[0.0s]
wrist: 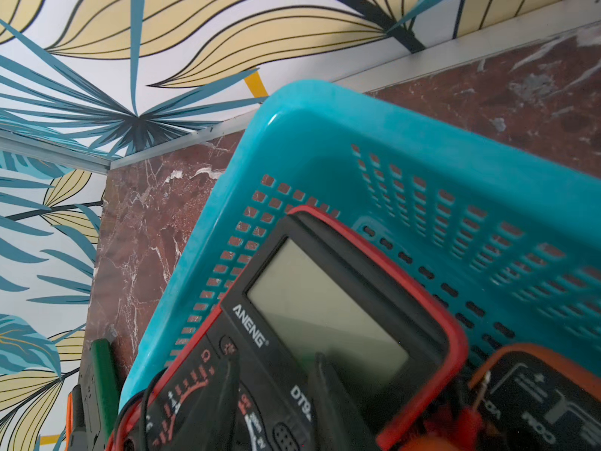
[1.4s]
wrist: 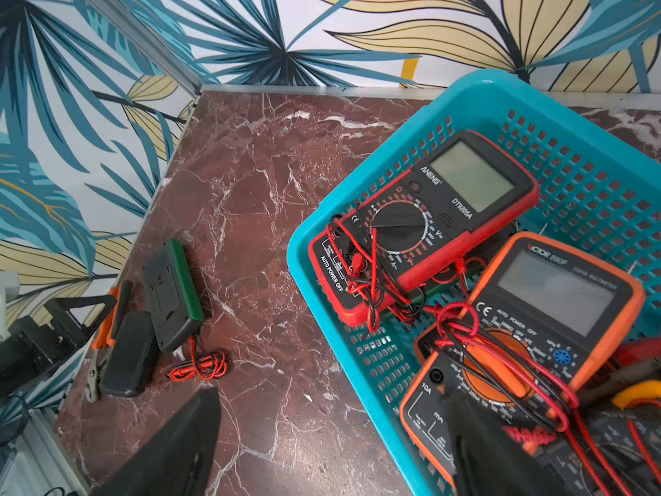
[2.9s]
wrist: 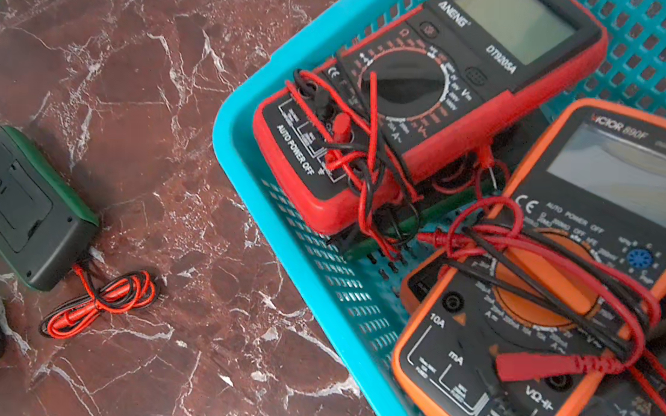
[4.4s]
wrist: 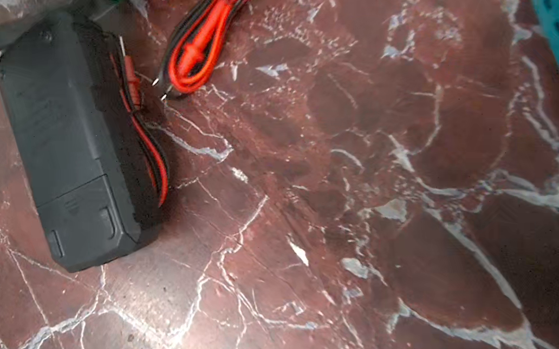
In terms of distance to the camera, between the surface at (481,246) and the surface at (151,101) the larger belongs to the surface at (151,101).
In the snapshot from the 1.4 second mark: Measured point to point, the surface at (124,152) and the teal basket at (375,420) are 0.677 m apart.
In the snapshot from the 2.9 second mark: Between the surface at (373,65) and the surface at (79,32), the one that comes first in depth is the surface at (373,65).
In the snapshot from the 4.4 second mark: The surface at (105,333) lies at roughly 0.199 m from the camera.
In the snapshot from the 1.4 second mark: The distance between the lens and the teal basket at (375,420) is 0.222 m.
